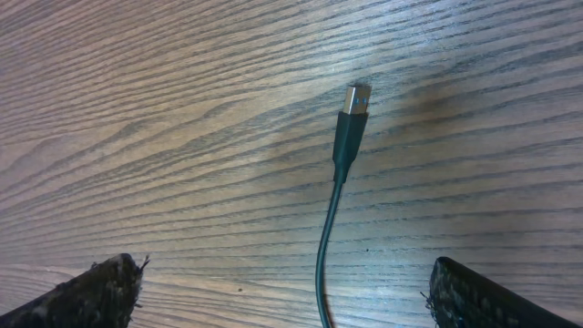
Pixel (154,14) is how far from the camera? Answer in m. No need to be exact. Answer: 0.17 metres
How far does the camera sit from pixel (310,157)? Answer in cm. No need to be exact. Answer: 16 centimetres
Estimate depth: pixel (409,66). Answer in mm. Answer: 135 millimetres
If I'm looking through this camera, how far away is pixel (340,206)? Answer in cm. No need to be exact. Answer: 16 centimetres
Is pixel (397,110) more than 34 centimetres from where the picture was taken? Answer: Nope
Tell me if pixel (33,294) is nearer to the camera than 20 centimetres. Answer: Nope
